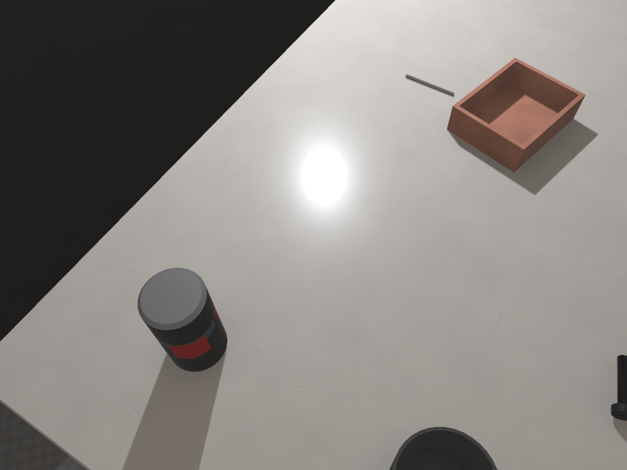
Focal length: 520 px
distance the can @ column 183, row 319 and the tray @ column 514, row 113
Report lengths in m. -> 0.579
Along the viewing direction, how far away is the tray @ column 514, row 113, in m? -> 0.779
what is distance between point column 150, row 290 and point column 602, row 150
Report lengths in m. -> 0.637
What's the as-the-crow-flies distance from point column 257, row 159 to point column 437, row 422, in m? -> 0.425
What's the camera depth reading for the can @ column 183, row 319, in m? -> 0.478
